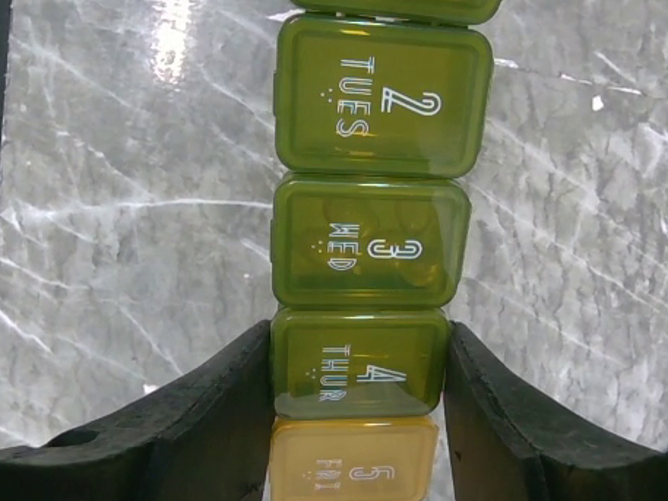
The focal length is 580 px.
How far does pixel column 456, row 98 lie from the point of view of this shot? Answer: 0.111 metres.
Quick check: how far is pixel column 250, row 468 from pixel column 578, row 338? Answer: 0.208 metres.
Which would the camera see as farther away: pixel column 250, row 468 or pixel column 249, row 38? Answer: Pixel column 249, row 38.
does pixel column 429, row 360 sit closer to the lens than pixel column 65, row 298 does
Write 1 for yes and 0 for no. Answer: 1
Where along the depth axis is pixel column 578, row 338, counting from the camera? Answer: 0.273 metres.
